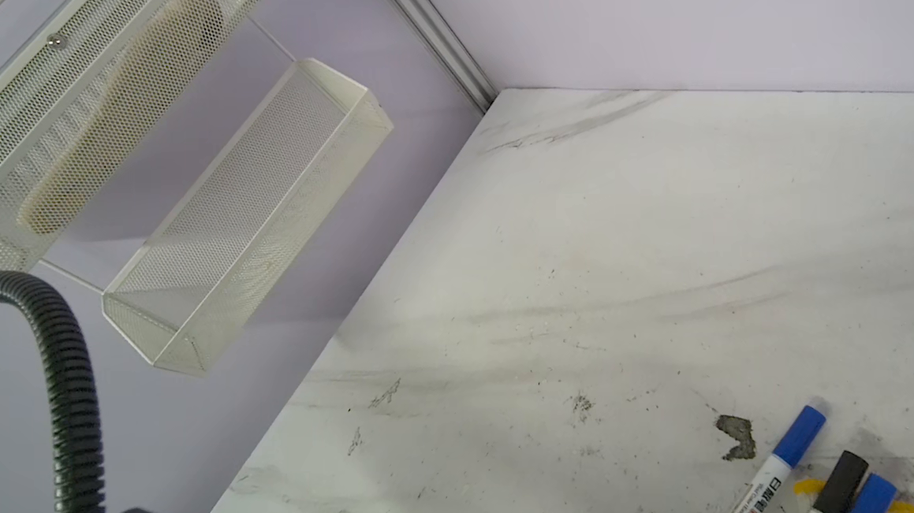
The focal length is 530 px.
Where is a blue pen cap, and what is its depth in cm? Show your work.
Pixel: (794, 444)
Endpoints: (783, 460), (817, 410)
Apparent size = √((817 − 783)² + (460 − 410)²) = 60 px
Actual size ≈ 3.4 cm
Depth = focal length × actual size ÷ apparent size = 530 × 3.4 ÷ 60 = 30.0 cm
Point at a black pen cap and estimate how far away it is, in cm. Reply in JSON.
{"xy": [836, 496], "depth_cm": 27.5}
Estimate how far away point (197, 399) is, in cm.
66.1
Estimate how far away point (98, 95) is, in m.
0.428
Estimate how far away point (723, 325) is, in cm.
38.4
